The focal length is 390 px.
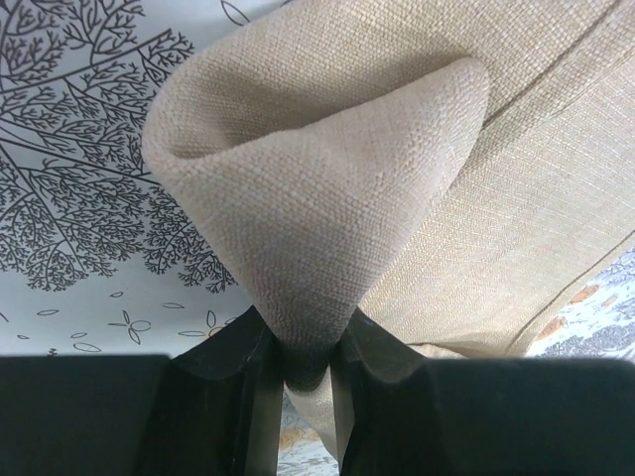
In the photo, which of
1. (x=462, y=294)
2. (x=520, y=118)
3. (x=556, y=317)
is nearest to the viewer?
(x=520, y=118)

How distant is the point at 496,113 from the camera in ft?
0.398

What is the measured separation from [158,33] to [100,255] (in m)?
0.066

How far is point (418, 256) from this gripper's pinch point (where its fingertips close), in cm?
4.9

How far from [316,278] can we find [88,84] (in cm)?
6.6

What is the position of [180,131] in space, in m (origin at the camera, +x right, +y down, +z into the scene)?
(-0.030, -0.026, 0.090)

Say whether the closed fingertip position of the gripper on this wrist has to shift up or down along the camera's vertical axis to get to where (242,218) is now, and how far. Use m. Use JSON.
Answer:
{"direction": "up", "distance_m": 0.023}

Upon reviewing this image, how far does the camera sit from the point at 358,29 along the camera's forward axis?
0.092m

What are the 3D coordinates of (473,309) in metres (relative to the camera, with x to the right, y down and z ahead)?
(0.089, 0.037, 0.211)

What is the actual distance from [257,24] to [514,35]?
70 millimetres

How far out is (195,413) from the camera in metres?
0.038

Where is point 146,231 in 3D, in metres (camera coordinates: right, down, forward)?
(-0.048, -0.003, 0.113)

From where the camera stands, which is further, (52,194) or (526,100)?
(526,100)

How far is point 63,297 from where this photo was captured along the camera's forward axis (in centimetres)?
12.1

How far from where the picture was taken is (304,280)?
9.6cm

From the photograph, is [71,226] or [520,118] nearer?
[71,226]

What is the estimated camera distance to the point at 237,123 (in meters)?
0.099

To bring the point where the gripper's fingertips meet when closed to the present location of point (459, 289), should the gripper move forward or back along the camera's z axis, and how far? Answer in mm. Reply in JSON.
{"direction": "forward", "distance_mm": 41}

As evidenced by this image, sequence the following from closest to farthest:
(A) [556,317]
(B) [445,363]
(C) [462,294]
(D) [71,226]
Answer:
1. (B) [445,363]
2. (D) [71,226]
3. (C) [462,294]
4. (A) [556,317]

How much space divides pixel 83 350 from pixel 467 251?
159mm

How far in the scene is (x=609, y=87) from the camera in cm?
12.9

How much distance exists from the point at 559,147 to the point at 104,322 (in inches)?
6.90

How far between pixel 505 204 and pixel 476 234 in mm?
16

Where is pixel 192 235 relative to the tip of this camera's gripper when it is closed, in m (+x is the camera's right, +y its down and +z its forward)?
(-0.035, -0.020, -0.030)

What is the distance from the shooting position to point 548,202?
0.165 meters

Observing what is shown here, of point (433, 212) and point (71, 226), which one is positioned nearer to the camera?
point (71, 226)

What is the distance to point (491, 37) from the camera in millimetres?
103
